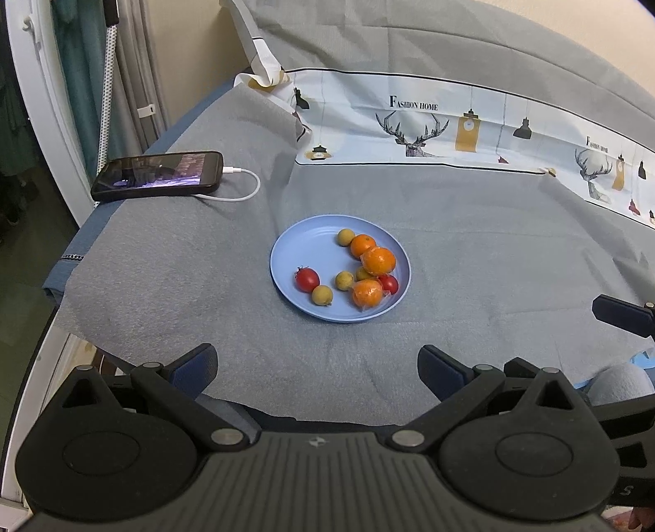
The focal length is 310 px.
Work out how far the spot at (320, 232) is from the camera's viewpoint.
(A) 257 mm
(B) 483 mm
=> (B)
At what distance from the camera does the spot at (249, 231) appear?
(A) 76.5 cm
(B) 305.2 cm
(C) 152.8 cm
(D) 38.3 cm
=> (D)
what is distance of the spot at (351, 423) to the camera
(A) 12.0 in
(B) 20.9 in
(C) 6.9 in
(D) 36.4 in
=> (A)
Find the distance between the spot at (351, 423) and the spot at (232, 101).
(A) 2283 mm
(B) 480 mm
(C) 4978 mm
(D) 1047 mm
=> (B)
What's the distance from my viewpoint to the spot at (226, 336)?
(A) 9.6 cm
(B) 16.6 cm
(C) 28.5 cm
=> (C)
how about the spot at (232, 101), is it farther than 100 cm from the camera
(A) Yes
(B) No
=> (B)
